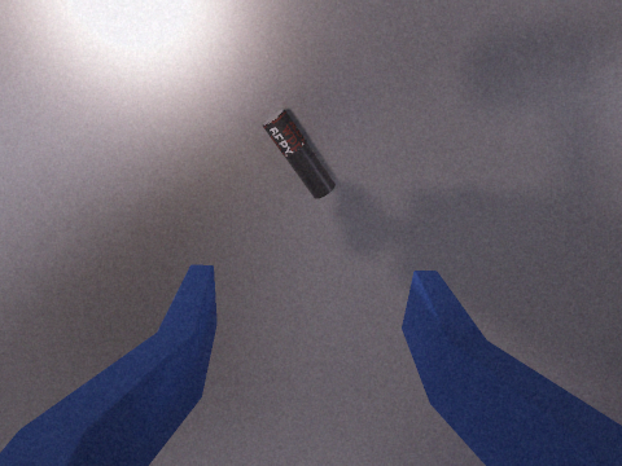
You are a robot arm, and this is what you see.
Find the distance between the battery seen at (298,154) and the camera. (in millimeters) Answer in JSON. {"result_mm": 215}
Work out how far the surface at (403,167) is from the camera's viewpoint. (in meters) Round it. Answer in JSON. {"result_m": 0.24}
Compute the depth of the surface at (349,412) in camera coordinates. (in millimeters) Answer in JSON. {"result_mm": 326}
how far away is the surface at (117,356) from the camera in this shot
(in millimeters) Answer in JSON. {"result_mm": 287}
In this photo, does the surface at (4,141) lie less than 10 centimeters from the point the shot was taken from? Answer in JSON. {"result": false}
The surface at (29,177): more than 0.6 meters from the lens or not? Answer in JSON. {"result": false}
